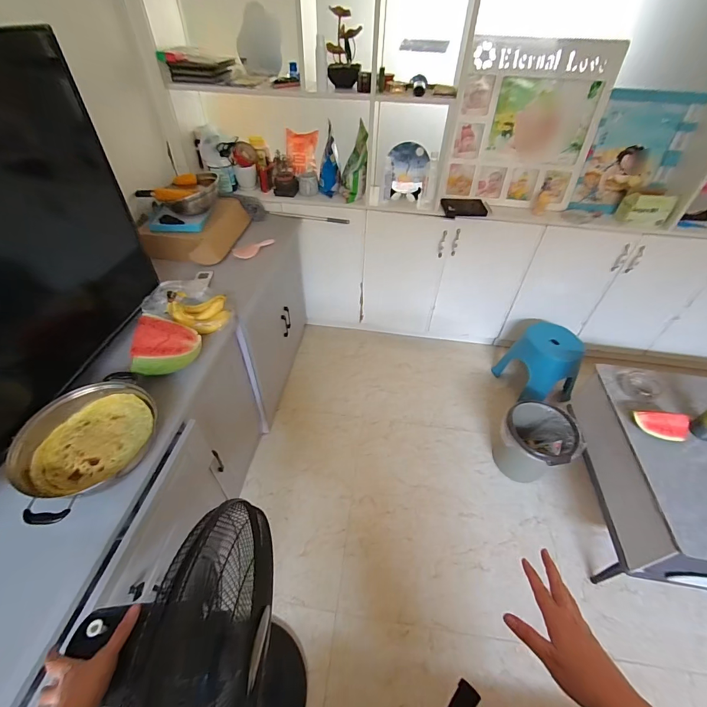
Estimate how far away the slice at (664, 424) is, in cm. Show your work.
Opposite edges: (633, 421), (689, 427)
Real size ~ 18.7 cm
Size in pixels = sqrt((689 - 633)**2 + (427 - 421)**2) = 56 px
Focal length ~ 350 px
Depth = focal length * real size / size in pixels = 350 * 18.7 / 56 = 116.9 cm
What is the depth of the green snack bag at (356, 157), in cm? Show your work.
Opposite edges: (360, 119), (354, 202)
Real size ~ 37.6 cm
Size in pixels = sqrt((360 - 354)**2 + (202 - 119)**2) = 83 px
Depth = focal length * real size / size in pixels = 350 * 37.6 / 83 = 158.6 cm
